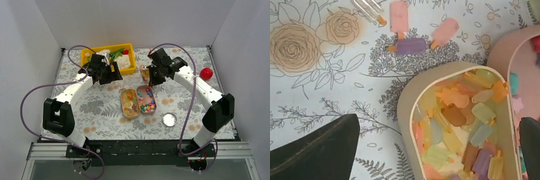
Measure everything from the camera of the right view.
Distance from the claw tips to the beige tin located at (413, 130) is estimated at 12.3 cm.
